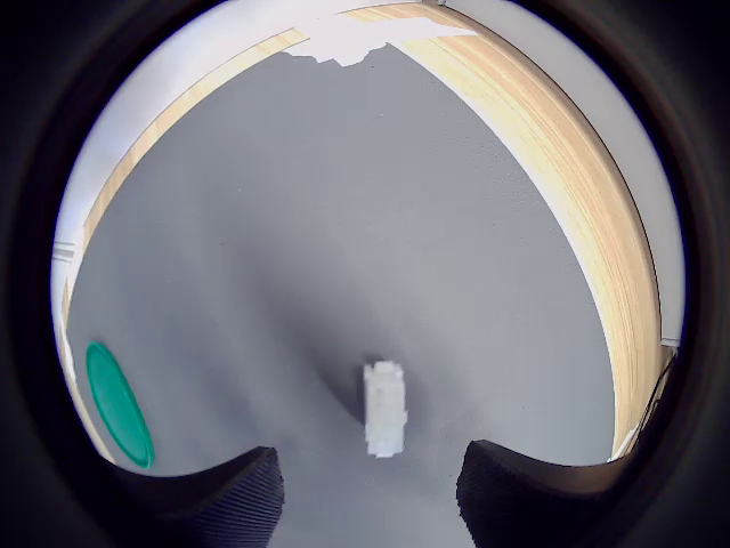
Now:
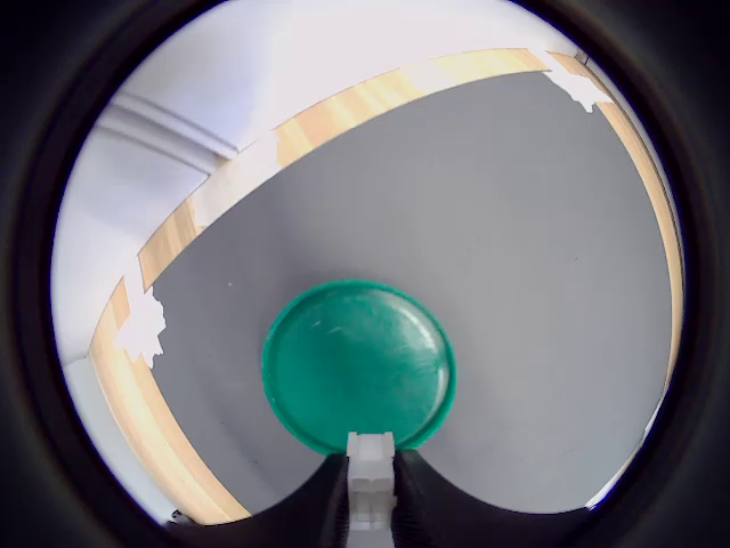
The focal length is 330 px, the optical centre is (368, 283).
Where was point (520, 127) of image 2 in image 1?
[183, 167]
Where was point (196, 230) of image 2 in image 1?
[69, 300]
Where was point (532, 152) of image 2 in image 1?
[182, 196]
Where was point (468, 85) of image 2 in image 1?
[162, 139]
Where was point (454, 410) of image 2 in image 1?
[157, 448]
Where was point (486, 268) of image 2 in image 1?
[137, 338]
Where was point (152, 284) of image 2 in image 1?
[66, 333]
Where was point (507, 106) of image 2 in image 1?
[182, 146]
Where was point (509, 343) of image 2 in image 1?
[165, 407]
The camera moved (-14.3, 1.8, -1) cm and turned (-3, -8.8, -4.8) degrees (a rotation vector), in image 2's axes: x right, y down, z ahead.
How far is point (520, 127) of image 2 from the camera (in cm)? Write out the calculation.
In image 1: (183, 167)
Lens distortion: too large to triangulate
Estimated depth ≈ 12.9 cm
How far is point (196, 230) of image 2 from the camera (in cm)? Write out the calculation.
In image 1: (69, 300)
Lens distortion: too large to triangulate
Estimated depth ≈ 15.4 cm
